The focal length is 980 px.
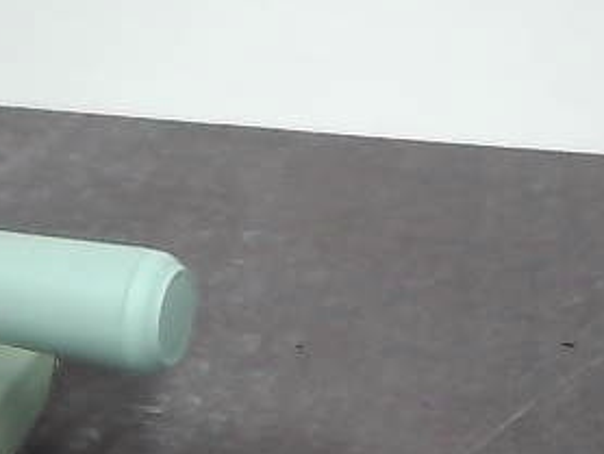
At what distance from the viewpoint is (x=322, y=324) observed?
1.556 feet

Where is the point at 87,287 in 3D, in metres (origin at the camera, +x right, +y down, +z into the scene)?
(-0.052, 0.015, 0.240)

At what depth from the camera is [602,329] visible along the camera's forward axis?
1.571 ft

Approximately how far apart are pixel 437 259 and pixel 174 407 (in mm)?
203

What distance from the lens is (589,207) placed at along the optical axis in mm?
630

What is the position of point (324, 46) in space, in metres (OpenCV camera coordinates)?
(0.017, -0.131, 0.726)

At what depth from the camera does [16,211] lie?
58.9cm

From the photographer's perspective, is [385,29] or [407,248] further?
[385,29]

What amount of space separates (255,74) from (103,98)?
0.120 meters

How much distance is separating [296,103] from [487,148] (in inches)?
5.80

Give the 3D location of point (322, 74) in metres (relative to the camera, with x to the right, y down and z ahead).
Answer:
(0.015, -0.112, 0.734)

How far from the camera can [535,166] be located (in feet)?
2.309

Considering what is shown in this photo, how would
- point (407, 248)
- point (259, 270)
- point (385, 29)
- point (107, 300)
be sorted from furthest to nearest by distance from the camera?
1. point (385, 29)
2. point (407, 248)
3. point (259, 270)
4. point (107, 300)

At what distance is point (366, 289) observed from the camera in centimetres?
51.1

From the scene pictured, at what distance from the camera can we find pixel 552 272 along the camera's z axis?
0.539m

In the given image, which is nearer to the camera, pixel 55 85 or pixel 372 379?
pixel 372 379

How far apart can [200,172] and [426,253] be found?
181 mm

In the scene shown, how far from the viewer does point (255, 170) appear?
670mm

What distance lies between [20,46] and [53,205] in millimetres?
209

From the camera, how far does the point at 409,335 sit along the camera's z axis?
0.468 m

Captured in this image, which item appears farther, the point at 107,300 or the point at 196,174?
the point at 196,174

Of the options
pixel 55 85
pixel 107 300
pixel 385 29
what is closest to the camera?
pixel 107 300

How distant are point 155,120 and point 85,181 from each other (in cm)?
13.7
